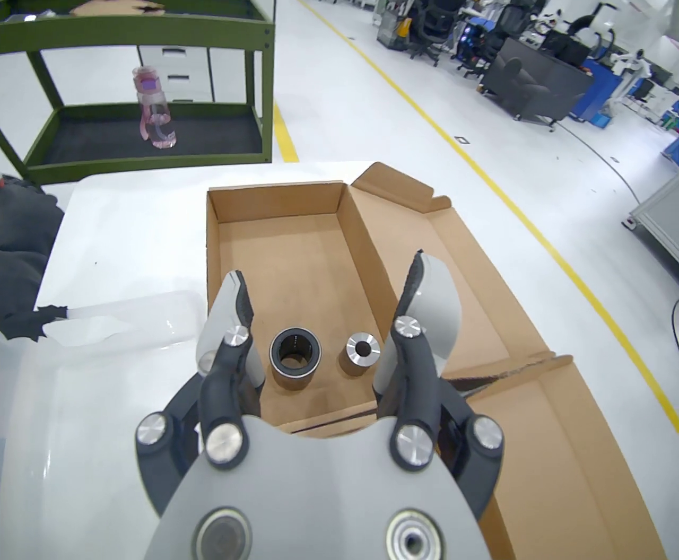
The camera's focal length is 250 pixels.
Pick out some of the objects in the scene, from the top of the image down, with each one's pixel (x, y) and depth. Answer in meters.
1. black office chair: [514, 19]; 2.486 m
2. black office chair: [434, 22]; 2.916 m
3. white drawer cabinet: [184, 72]; 1.429 m
4. pink water bottle: [156, 125]; 0.746 m
5. green metal cart: [75, 143]; 0.722 m
6. brown cardboard box: [332, 261]; 0.405 m
7. silver metal cylinder: [362, 350]; 0.293 m
8. silver metal cylinder: [295, 353]; 0.297 m

